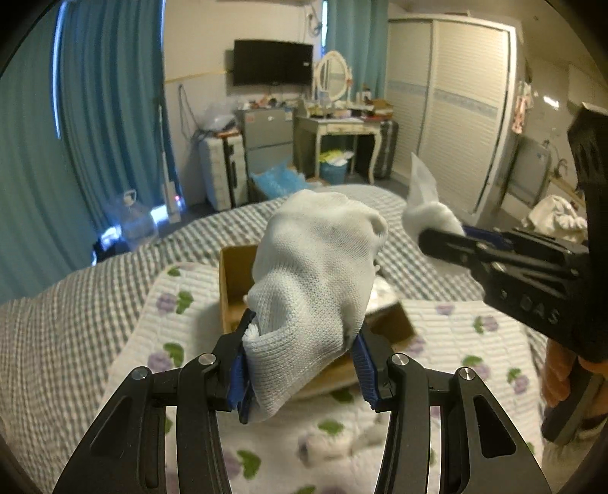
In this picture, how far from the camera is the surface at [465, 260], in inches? 4.4
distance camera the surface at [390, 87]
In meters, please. 2.016
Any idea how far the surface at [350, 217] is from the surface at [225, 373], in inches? 3.5
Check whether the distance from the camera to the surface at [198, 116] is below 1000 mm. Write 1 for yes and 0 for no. 0
